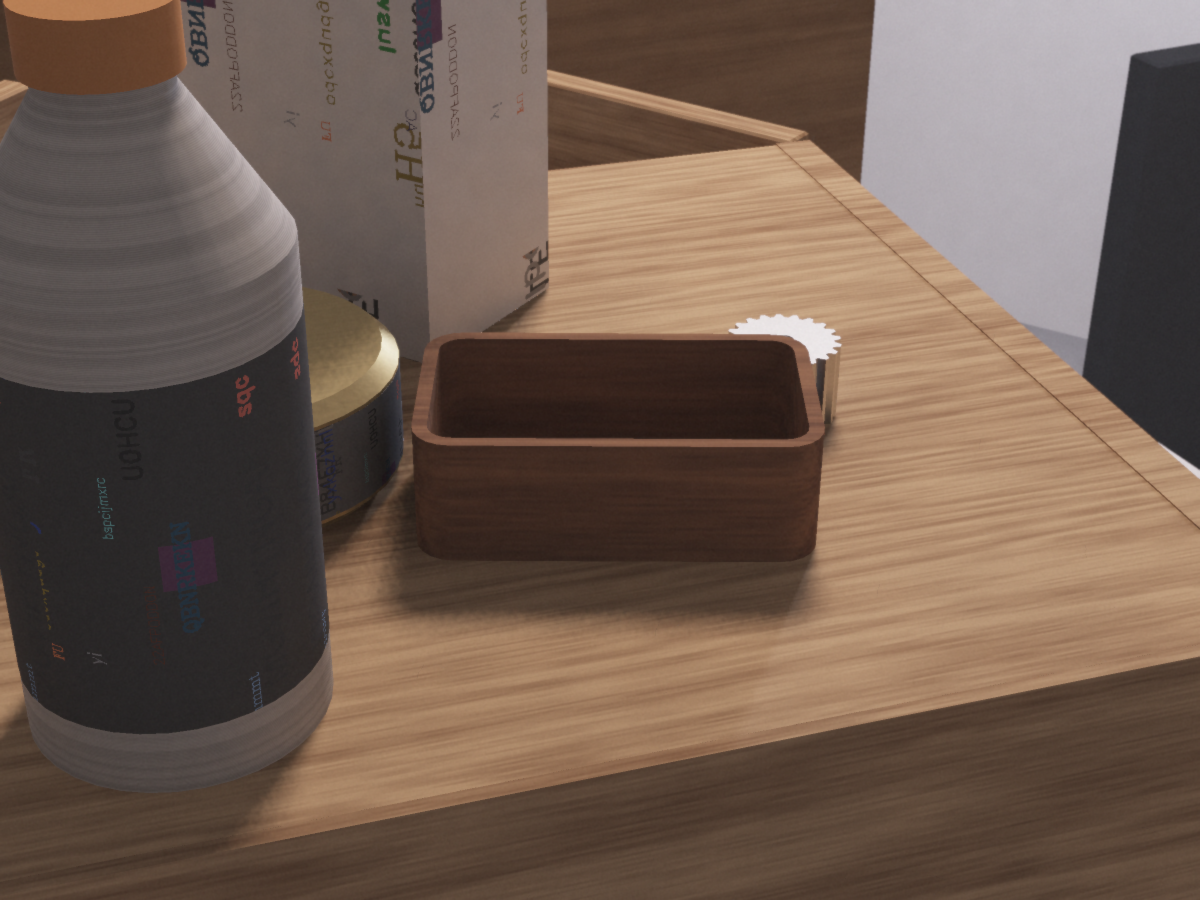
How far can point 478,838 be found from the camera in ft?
1.249

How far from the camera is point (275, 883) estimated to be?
370 millimetres

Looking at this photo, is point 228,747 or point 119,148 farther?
point 228,747

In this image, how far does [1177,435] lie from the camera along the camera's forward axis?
2.932 metres

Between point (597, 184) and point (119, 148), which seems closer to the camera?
point (119, 148)

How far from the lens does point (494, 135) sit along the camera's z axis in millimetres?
534

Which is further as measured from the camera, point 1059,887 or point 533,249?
point 533,249

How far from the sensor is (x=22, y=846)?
36.3 cm

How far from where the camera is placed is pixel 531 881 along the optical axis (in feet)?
1.283

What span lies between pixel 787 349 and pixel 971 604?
86 millimetres

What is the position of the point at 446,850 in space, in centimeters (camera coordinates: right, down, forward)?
(-3.1, 8.1, 38.0)

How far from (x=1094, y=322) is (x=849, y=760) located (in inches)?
99.06

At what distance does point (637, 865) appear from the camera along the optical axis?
39.8 cm

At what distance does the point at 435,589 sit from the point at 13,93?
396 millimetres

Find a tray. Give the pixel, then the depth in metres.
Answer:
(617, 476), 0.440 metres

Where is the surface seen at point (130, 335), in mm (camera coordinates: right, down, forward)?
(-82, -20, 327)

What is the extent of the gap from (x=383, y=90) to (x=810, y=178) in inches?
8.27

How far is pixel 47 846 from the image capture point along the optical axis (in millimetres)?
363
